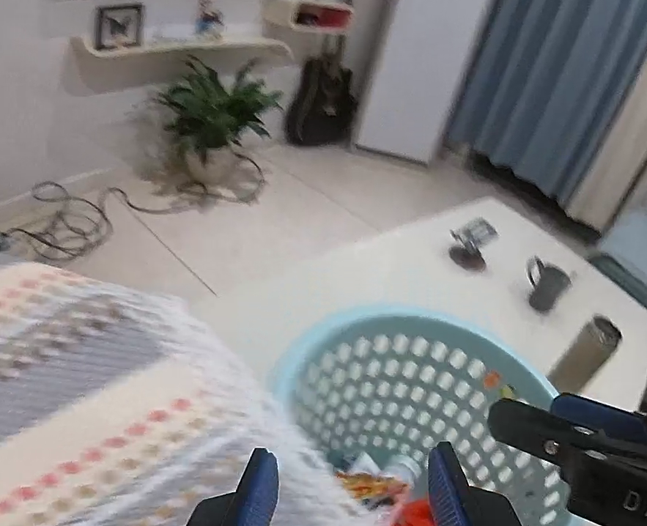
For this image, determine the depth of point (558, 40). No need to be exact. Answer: 206 centimeters
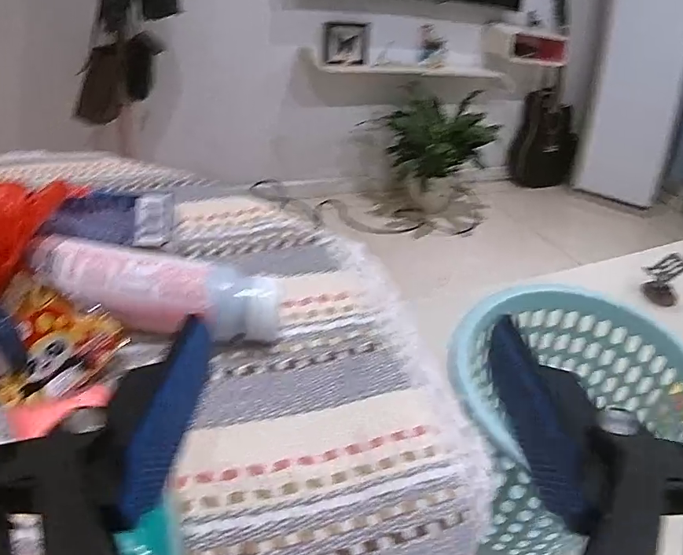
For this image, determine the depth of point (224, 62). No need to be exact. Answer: 170 centimeters
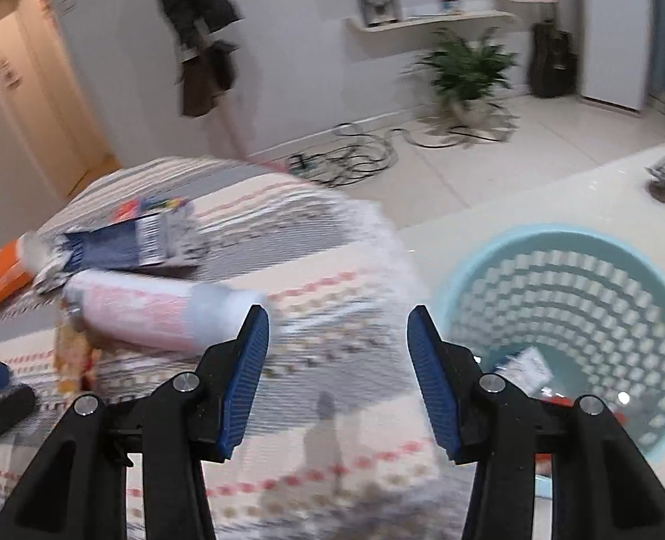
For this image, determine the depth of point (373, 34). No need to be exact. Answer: 149 centimeters
